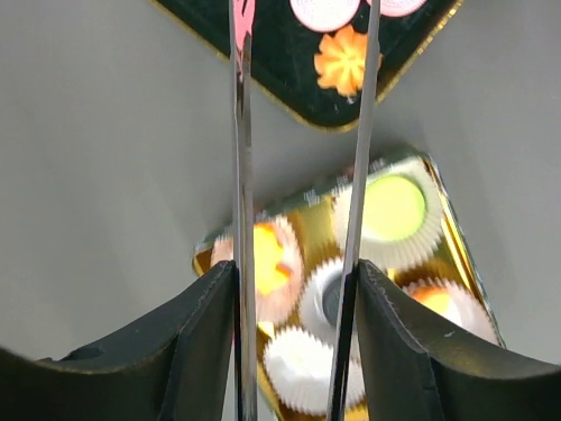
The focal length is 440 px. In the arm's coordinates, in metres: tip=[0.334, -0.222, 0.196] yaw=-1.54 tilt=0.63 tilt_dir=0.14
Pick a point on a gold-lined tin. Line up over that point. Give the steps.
Gold-lined tin: pixel (306, 209)
Going straight down, the gripper lands at: (313, 196)
Error right in the picture: about -0.005 m
Error up in the picture: about -0.013 m
Picture right, in the arm's axes = (cos(yaw), sin(yaw)) = (cos(-1.54), sin(-1.54)) = (0.031, -1.000)
Picture up, in the arm's axes = (-sin(yaw), cos(yaw)) = (1.000, 0.031)
Move = error right * picture right + error up * picture up = -0.005 * (0.031, -1.000) + (-0.013) * (1.000, 0.031) = (-0.013, 0.005) m
Target = tip + move = (0.334, -0.222) + (-0.013, 0.005) = (0.321, -0.217) m
Distance to move = sqrt((-0.013)^2 + 0.005^2) = 0.014 m
Already lined up (within 0.02 m)? 0.014 < 0.02, so yes
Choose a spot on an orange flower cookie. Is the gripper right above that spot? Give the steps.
Orange flower cookie: pixel (339, 65)
Going straight down, the gripper lands at: (313, 196)
Error right in the picture: about 0.015 m
Error up in the picture: about 0.081 m
Picture right, in the arm's axes = (cos(yaw), sin(yaw)) = (cos(-1.54), sin(-1.54)) = (0.031, -1.000)
Picture up, in the arm's axes = (-sin(yaw), cos(yaw)) = (1.000, 0.031)
Move = error right * picture right + error up * picture up = 0.015 * (0.031, -1.000) + 0.081 * (1.000, 0.031) = (0.081, -0.012) m
Target = tip + move = (0.334, -0.222) + (0.081, -0.012) = (0.415, -0.234) m
Distance to move = sqrt(0.081^2 + (-0.012)^2) = 0.082 m
Lined up (within 0.02 m)? 0.082 >= 0.02, so no
